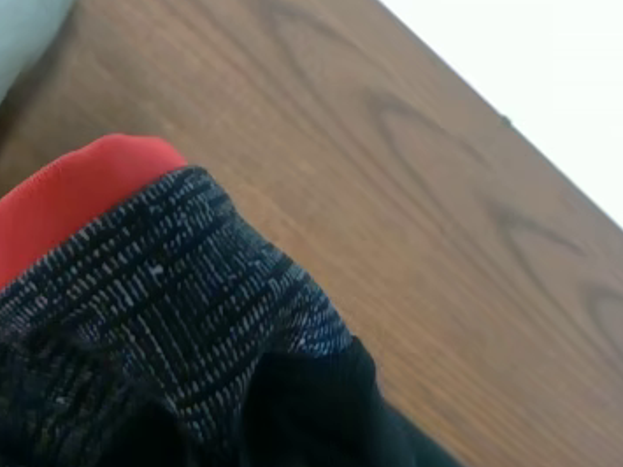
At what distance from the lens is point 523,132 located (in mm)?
441

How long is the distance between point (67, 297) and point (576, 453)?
0.335 metres

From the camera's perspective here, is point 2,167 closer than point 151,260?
No

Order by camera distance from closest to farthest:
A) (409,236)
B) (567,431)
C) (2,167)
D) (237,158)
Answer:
(2,167)
(237,158)
(409,236)
(567,431)

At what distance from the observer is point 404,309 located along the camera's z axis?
0.957 ft

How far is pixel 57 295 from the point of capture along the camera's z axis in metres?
0.077

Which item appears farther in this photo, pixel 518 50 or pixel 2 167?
pixel 518 50

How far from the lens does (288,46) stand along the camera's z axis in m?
0.312

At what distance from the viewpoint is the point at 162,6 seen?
263 millimetres

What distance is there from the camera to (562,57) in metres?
0.391

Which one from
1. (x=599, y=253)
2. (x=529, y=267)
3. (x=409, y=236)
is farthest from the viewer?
(x=599, y=253)

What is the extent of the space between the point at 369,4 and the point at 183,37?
6.50 inches

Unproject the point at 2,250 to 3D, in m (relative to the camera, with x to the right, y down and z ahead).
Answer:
(-0.046, 0.003, 0.079)

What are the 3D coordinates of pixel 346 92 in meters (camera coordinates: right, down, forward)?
(0.019, -0.080, 0.330)

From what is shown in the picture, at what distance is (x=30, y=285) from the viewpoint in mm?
76

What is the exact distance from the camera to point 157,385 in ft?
0.259

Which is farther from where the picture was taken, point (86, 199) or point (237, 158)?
point (237, 158)

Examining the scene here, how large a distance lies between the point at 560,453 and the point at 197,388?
0.305m

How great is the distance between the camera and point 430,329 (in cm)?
29.9

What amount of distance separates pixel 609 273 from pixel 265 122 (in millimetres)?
306

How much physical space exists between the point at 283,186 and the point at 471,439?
15.0cm

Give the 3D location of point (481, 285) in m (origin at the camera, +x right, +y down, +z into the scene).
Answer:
(0.094, 0.029, 0.342)

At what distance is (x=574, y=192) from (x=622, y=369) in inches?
5.29
